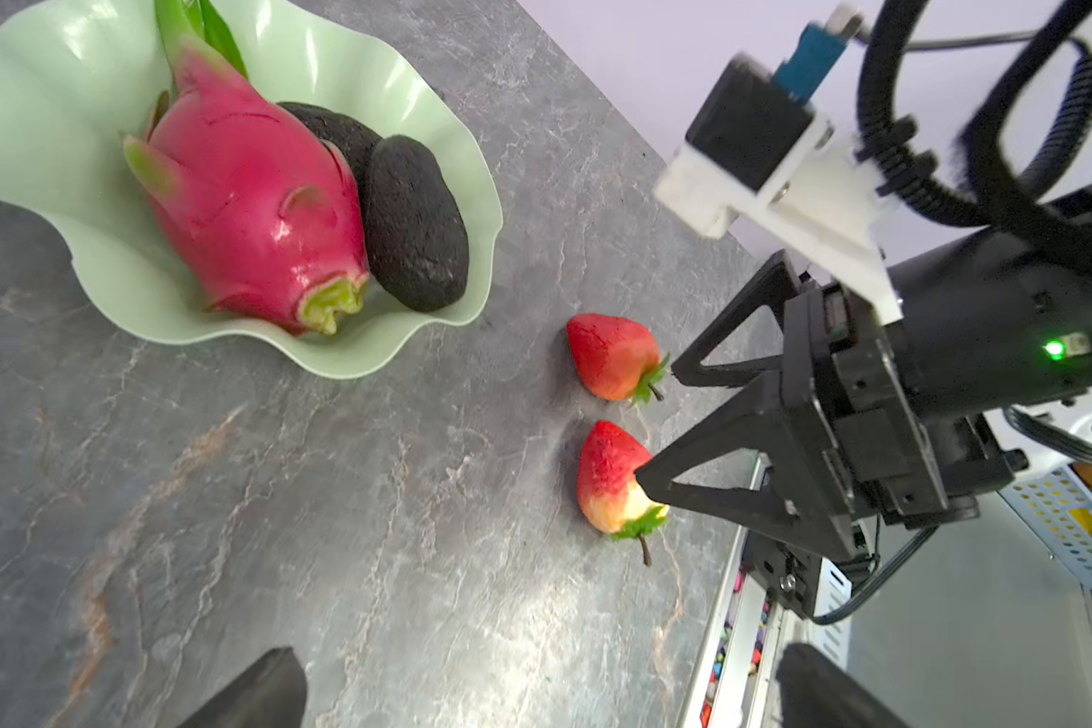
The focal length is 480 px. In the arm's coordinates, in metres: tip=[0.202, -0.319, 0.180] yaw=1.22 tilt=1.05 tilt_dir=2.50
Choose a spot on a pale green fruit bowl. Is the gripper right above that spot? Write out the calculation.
Pale green fruit bowl: at (76, 76)
Where the gripper would land: (365, 689)
Gap right in the image: about -0.174 m
Gap up in the image: about 0.228 m
Image right, in the arm's axes = (cos(yaw), sin(yaw)) = (cos(1.22), sin(1.22)) = (0.344, 0.939)
Image up, in the arm's axes = (-sin(yaw), cos(yaw)) = (-0.939, 0.344)
Move = gap right * image right + gap up * image up = -0.174 * (0.344, 0.939) + 0.228 * (-0.939, 0.344) = (-0.274, -0.085) m
New position = tip + move = (0.202, -0.319) + (-0.274, -0.085) = (-0.072, -0.404) m
Distance to move = sqrt((-0.274)^2 + (-0.085)^2) = 0.287 m
Lined up (within 0.02 m)? 0.287 >= 0.02, so no
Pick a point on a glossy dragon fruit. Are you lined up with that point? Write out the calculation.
Glossy dragon fruit: at (250, 188)
Where the gripper would land: (365, 689)
Gap right in the image: about -0.089 m
Gap up in the image: about 0.168 m
Image right, in the arm's axes = (cos(yaw), sin(yaw)) = (cos(1.22), sin(1.22)) = (0.344, 0.939)
Image up, in the arm's axes = (-sin(yaw), cos(yaw)) = (-0.939, 0.344)
Move = gap right * image right + gap up * image up = -0.089 * (0.344, 0.939) + 0.168 * (-0.939, 0.344) = (-0.188, -0.026) m
New position = tip + move = (0.202, -0.319) + (-0.188, -0.026) = (0.014, -0.345) m
Distance to move = sqrt((-0.188)^2 + (-0.026)^2) = 0.190 m
Lined up (within 0.02 m)? 0.190 >= 0.02, so no
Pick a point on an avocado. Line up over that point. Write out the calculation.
Avocado: at (411, 217)
Where the gripper would land: (365, 689)
Gap right in the image: about -0.023 m (as if seen from straight overhead; perspective puts the point's pixel right of the landing spot)
Gap up in the image: about 0.192 m
Image right, in the arm's axes = (cos(yaw), sin(yaw)) = (cos(1.22), sin(1.22)) = (0.344, 0.939)
Image up, in the arm's axes = (-sin(yaw), cos(yaw)) = (-0.939, 0.344)
Move = gap right * image right + gap up * image up = -0.023 * (0.344, 0.939) + 0.192 * (-0.939, 0.344) = (-0.188, 0.044) m
New position = tip + move = (0.202, -0.319) + (-0.188, 0.044) = (0.014, -0.275) m
Distance to move = sqrt((-0.188)^2 + 0.044^2) = 0.193 m
Lined up to begin with (within 0.02 m)? 0.193 >= 0.02, so no
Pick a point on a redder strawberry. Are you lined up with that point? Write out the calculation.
Redder strawberry: at (615, 347)
Where the gripper would land: (365, 689)
Gap right in the image: about 0.127 m
Gap up in the image: about 0.188 m
Image right, in the arm's axes = (cos(yaw), sin(yaw)) = (cos(1.22), sin(1.22)) = (0.344, 0.939)
Image up, in the arm's axes = (-sin(yaw), cos(yaw)) = (-0.939, 0.344)
Move = gap right * image right + gap up * image up = 0.127 * (0.344, 0.939) + 0.188 * (-0.939, 0.344) = (-0.133, 0.184) m
New position = tip + move = (0.202, -0.319) + (-0.133, 0.184) = (0.069, -0.135) m
Distance to move = sqrt((-0.133)^2 + 0.184^2) = 0.227 m
Lined up (within 0.02 m)? 0.227 >= 0.02, so no
